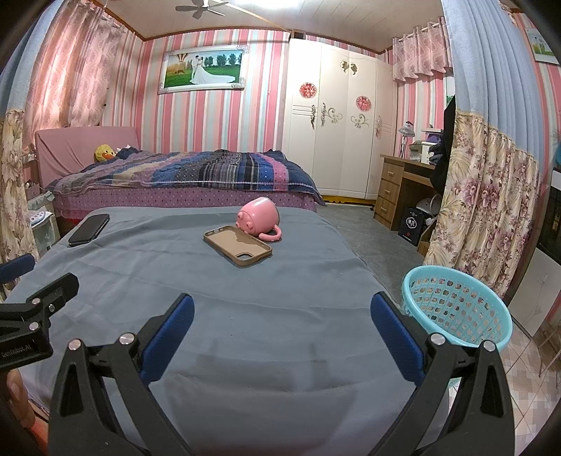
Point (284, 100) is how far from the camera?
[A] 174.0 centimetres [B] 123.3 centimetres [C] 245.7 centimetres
[C]
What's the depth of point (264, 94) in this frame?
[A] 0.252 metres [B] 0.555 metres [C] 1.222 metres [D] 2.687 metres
[D]
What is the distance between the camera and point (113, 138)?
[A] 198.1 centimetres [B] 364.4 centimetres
[A]
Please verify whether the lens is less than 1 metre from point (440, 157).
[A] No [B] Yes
[A]
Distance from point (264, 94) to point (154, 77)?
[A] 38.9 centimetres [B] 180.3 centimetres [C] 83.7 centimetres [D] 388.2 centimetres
[B]
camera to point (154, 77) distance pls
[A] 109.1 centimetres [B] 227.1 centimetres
[B]
